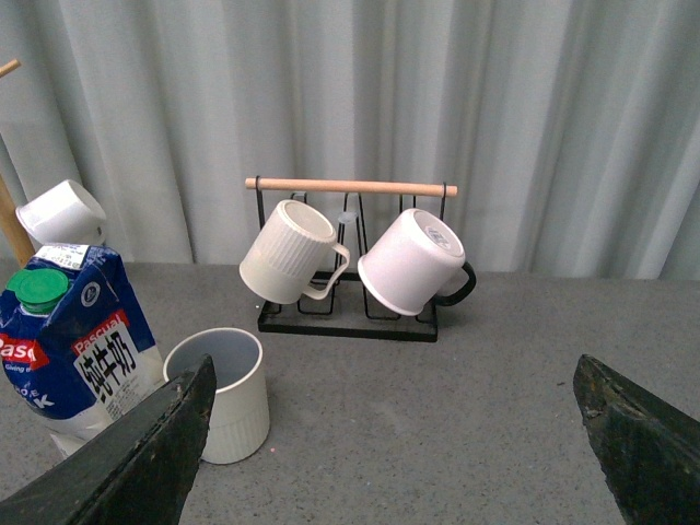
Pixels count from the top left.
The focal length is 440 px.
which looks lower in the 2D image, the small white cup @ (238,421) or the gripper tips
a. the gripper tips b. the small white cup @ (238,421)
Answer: b
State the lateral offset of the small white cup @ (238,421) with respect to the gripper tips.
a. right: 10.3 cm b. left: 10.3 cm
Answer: b
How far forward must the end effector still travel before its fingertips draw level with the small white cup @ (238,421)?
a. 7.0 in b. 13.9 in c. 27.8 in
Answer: a
